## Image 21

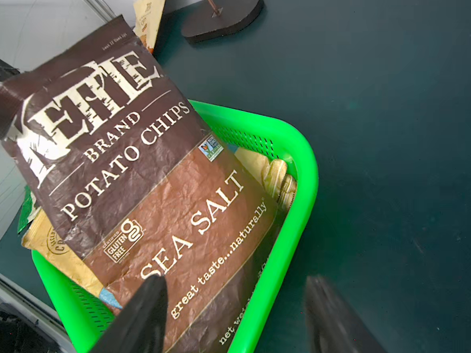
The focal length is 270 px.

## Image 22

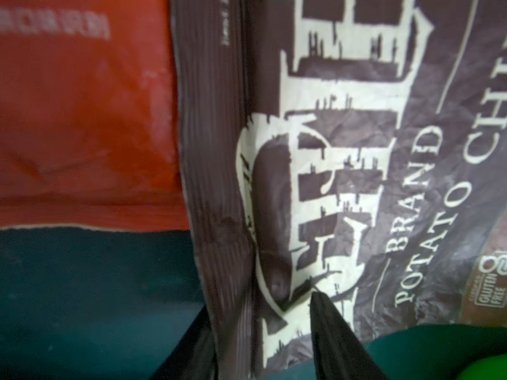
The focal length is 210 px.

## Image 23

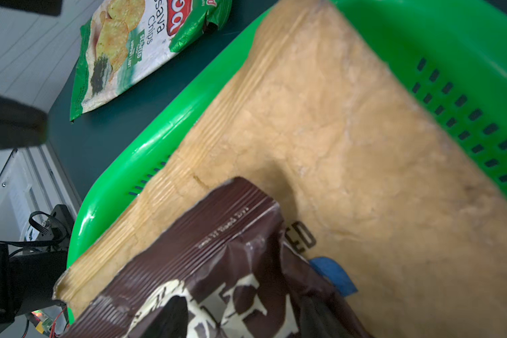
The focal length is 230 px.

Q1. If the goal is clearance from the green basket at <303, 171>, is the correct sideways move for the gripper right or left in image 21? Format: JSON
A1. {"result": "left"}

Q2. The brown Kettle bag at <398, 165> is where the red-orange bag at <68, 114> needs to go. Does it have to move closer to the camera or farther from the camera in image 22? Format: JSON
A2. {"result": "farther"}

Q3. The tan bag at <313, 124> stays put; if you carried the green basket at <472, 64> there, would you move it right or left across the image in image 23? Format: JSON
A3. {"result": "left"}

